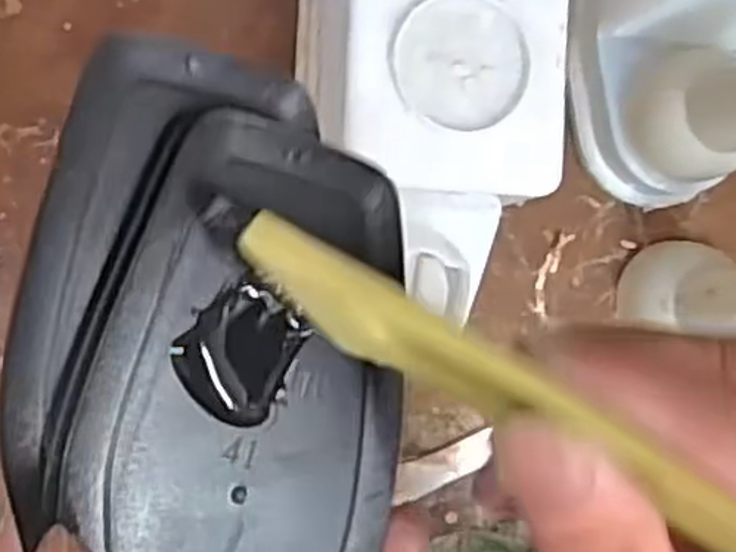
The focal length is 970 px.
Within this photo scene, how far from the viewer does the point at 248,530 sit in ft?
0.70

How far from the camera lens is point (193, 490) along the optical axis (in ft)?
0.68

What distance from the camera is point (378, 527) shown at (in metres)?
0.23

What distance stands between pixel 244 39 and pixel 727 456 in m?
0.41

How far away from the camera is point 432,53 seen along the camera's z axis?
42.0 centimetres

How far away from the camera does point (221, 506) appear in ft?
0.69

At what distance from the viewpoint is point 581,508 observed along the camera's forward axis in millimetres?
167

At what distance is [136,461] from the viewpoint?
0.20m

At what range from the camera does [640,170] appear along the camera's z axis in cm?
53.0

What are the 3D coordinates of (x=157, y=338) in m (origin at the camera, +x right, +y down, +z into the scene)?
(-0.043, 0.013, 0.197)

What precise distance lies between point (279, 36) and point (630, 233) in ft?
0.75

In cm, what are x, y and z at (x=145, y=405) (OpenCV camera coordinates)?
(-4.6, 2.6, 19.8)

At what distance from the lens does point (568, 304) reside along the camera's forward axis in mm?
557

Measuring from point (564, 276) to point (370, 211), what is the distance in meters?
0.36

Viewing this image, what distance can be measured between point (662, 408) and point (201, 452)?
96mm

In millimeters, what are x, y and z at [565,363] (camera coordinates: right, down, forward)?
(33, 14, 163)
